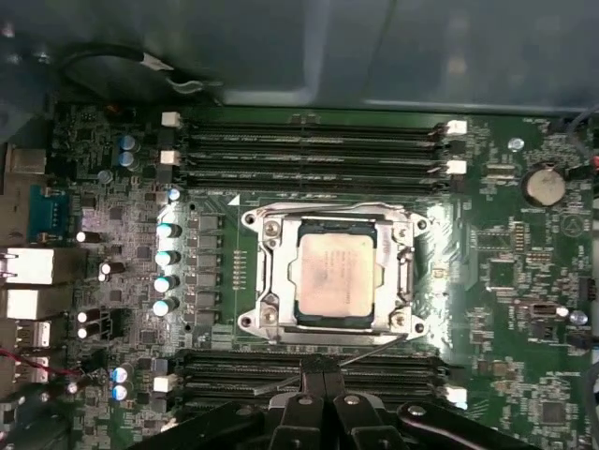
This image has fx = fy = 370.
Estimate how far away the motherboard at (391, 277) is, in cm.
20.3
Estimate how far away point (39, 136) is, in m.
0.192
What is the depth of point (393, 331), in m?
0.196
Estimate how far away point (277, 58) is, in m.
0.163
